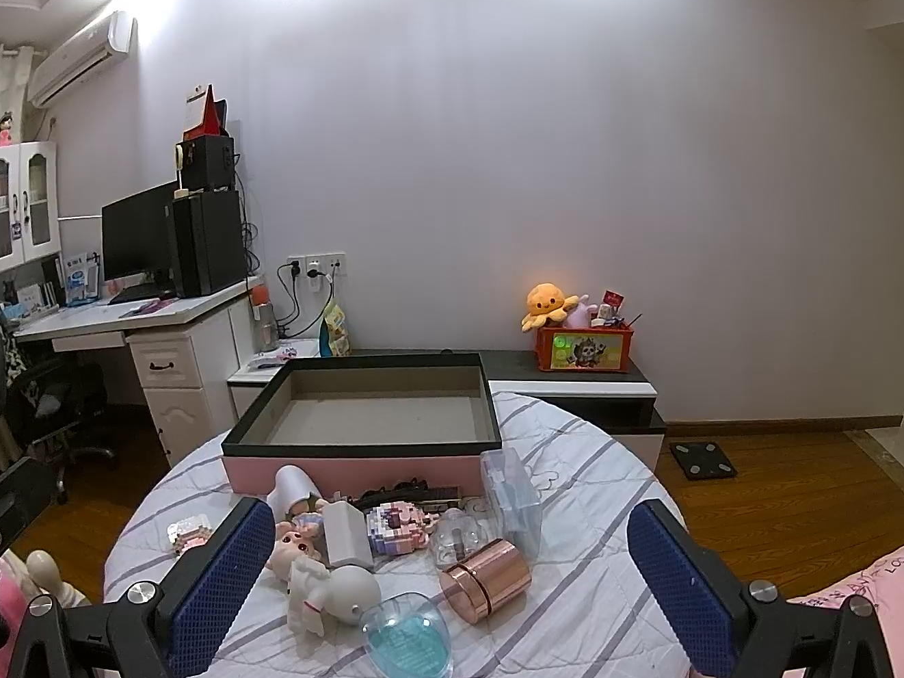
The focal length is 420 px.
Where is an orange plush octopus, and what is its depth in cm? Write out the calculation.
Location: (546, 302)
Edges: (527, 309), (577, 295)
Size in pixels = sqrt((577 - 527)**2 + (309 - 295)**2) = 52 px
Real size ~ 18.4 cm
Depth = focal length * real size / size in pixels = 420 * 18.4 / 52 = 148.6 cm
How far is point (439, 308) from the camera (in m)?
1.603
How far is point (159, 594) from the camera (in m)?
0.061
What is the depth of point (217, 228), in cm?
129.2
